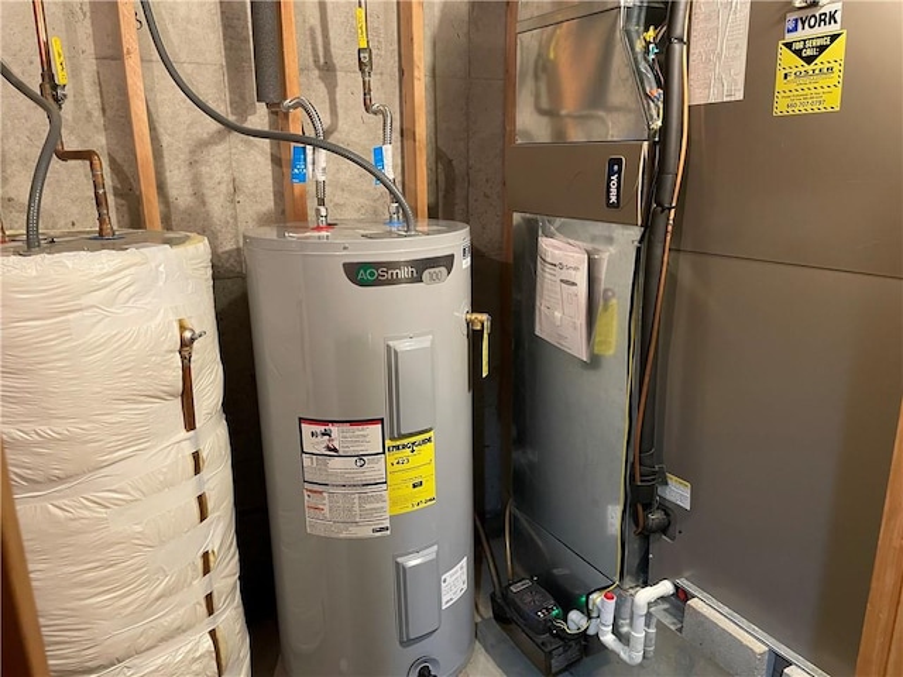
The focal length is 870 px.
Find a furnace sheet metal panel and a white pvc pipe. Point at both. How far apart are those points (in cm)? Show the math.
Furnace sheet metal panel: at (572, 409), depth ≈ 216.1 cm
White pvc pipe: at (635, 624), depth ≈ 198.2 cm
Offset across the image ≈ 49.0 cm
Depth offset = 216.1 - 198.2 = 17.9 cm
Total distance = sqrt(offset across the image^2 + depth offset^2) = sqrt(49.0^2 + 17.9^2) = 52.2 cm
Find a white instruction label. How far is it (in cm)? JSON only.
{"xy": [562, 296], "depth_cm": 209.5}
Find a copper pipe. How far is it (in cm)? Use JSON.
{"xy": [659, 292], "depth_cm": 187.8}
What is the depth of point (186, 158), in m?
2.17
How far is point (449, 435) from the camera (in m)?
2.00
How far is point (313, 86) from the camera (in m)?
2.27
